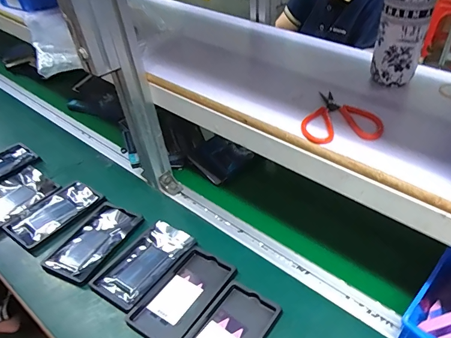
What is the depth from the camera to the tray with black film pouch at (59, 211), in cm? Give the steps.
Opposite edges: (15, 241), (91, 188)
Physical size across the line of sight ≈ 17.5 cm
Size in the image = √((91 - 15)² + (241 - 188)²) = 93 px
Focal length ≈ 350 px
Distance = focal length · physical size / size in the image = 350 · 17.5 / 93 = 65.9 cm
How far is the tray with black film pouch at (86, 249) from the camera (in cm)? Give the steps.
Opposite edges: (126, 210), (59, 278)
Physical size across the line of sight ≈ 16.7 cm
Size in the image = √((126 - 59)² + (278 - 210)²) = 95 px
Distance = focal length · physical size / size in the image = 350 · 16.7 / 95 = 61.5 cm
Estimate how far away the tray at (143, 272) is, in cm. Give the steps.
Opposite edges: (176, 228), (107, 300)
Physical size across the line of sight ≈ 16.6 cm
Size in the image = √((176 - 107)² + (300 - 228)²) = 100 px
Distance = focal length · physical size / size in the image = 350 · 16.6 / 100 = 58.1 cm
